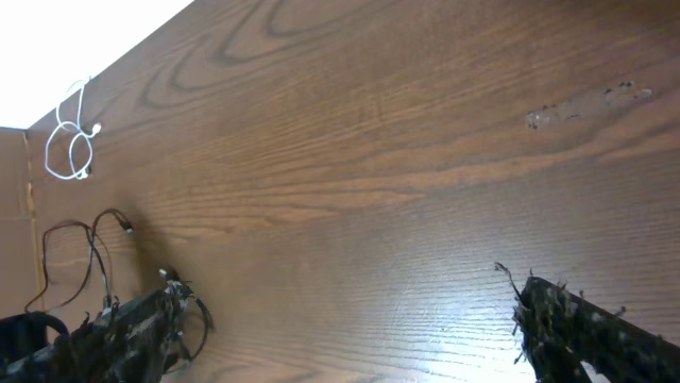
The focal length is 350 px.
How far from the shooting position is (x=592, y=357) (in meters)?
0.07

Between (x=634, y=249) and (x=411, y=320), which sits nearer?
(x=634, y=249)

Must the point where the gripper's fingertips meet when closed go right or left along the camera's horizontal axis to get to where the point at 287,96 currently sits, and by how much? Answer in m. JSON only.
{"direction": "left", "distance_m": 0.060}

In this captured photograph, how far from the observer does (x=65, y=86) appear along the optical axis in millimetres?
687

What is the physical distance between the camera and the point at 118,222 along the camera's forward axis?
2.069 feet

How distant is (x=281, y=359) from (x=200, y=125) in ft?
1.12

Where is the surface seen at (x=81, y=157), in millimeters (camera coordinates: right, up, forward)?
(-525, 65, 701)

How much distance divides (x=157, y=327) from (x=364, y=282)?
11.81 inches

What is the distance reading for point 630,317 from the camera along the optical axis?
25.6 cm

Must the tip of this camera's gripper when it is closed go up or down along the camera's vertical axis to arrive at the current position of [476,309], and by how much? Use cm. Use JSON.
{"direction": "down", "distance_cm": 7.4}

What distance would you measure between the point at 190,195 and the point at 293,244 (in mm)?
204

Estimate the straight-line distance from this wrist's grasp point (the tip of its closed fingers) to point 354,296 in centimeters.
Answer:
29.5

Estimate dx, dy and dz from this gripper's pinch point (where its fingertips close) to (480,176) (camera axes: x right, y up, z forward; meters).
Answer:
(0.129, 0.047, 0.213)

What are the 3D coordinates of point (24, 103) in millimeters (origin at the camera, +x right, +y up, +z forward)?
(-665, 183, 728)

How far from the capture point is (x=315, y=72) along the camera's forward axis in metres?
0.40

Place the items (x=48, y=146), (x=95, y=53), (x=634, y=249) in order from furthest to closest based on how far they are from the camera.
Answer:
1. (x=48, y=146)
2. (x=95, y=53)
3. (x=634, y=249)

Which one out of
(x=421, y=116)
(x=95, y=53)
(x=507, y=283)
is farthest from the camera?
(x=95, y=53)

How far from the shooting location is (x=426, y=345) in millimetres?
337

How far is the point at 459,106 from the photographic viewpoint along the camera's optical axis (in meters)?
0.32

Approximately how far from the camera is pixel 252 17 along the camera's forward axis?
445mm

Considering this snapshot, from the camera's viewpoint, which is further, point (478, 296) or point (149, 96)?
point (149, 96)

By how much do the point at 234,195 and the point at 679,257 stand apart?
1.470ft

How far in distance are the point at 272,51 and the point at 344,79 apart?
116 mm

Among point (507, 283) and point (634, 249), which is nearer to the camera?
point (634, 249)

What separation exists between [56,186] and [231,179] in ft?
1.85

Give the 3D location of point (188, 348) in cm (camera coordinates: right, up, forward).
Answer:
(-23.1, -24.7, 53.3)

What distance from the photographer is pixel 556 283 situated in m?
0.28
